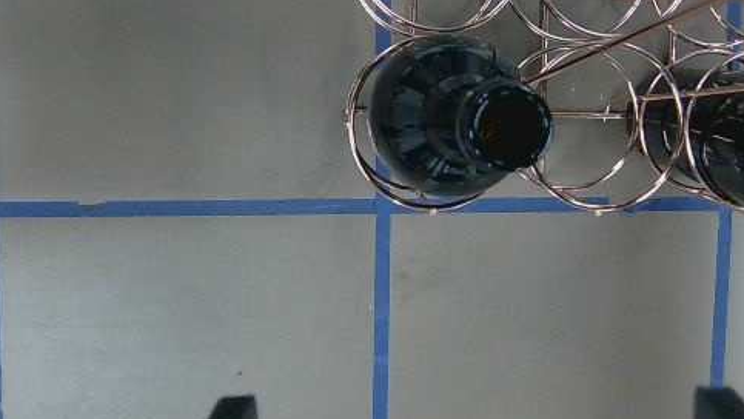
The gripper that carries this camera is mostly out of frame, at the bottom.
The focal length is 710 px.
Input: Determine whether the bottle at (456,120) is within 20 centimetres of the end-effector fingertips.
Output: yes
